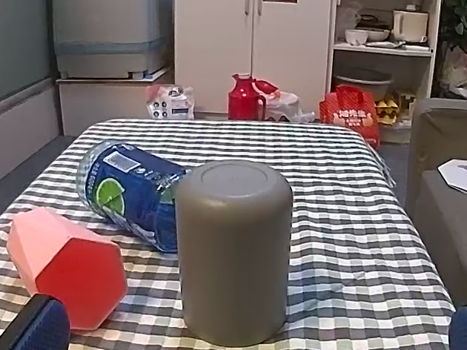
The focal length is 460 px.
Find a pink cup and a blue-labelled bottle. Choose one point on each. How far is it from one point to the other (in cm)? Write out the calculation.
Pink cup: pixel (70, 264), depth ≈ 25.9 cm
Blue-labelled bottle: pixel (123, 183), depth ≈ 35.9 cm
Difference across the image ≈ 4.7 cm
Depth difference = 35.9 − 25.9 = 10.0 cm
Total distance = √(difference across the image² + depth difference²) = √(4.7² + 10.0²) = 11.0 cm
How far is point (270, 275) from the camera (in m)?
0.26
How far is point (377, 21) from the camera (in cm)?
212.9
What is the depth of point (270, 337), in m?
0.28
